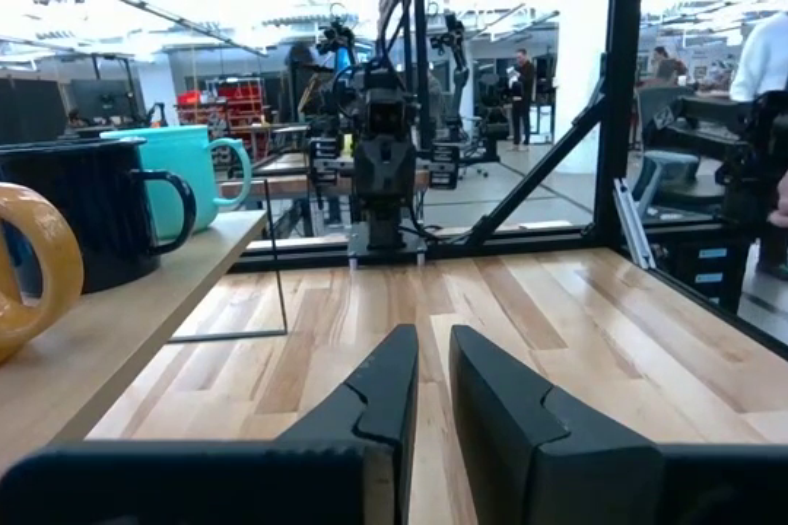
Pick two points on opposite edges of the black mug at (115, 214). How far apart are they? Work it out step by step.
Real size ≈ 9.9 cm
Endpoints: (55, 142), (158, 265)
Size in pixels = sqrt((158 - 55)^2 + (265 - 142)^2) = 160 px
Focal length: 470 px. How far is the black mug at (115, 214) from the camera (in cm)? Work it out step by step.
Distance from the camera = focal length * real size / size in pixels = 470 * 9.9 / 160 = 29.1 cm
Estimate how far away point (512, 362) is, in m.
0.084
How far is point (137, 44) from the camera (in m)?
4.246
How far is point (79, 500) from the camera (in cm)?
3.6
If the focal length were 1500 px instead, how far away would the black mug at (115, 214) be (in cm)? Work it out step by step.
Distance from the camera = focal length * real size / size in pixels = 1500 * 9.9 / 160 = 92.8 cm
